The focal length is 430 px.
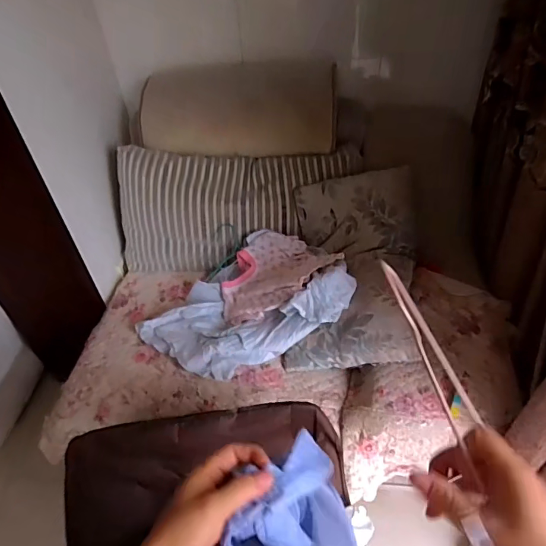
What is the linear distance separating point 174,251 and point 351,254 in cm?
56.7

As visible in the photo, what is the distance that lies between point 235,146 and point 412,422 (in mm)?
926

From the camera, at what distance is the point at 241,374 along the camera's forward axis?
108.4cm

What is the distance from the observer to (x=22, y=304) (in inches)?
53.13

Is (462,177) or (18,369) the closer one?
(18,369)

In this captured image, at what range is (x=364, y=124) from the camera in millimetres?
1412

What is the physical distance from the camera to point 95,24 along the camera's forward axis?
1378mm

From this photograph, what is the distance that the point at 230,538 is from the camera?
346 mm

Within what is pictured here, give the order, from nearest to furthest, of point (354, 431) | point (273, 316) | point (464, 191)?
point (354, 431) < point (273, 316) < point (464, 191)

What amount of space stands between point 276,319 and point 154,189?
22.31 inches

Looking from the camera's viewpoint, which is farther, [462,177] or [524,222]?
[462,177]

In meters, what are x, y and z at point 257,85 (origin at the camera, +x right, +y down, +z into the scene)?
(-0.049, -0.605, 1.386)

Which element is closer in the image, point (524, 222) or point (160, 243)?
point (524, 222)

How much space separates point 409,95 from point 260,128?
2.726 feet

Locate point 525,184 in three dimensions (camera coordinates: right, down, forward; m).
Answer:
(0.579, -0.202, 0.987)

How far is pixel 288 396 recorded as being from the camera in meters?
1.036

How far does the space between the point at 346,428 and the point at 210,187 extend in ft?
2.560

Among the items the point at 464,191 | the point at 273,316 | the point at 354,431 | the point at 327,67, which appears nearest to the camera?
the point at 354,431

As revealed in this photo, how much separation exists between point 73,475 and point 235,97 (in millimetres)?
1149

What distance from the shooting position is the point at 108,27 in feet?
4.592

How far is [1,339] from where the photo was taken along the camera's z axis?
1336 mm

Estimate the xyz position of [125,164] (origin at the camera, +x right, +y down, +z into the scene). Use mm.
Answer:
(-453, -334, 1321)

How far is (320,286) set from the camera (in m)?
1.032
